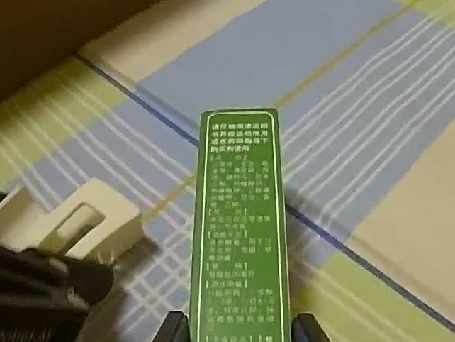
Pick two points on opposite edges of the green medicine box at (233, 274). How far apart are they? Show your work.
True size ~ 2.5 cm
Endpoints: (191, 274), (287, 274)
Apparent size = 287 - 191 = 96 px
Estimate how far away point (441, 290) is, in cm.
20.9
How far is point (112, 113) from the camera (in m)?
0.274
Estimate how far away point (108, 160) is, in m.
0.256
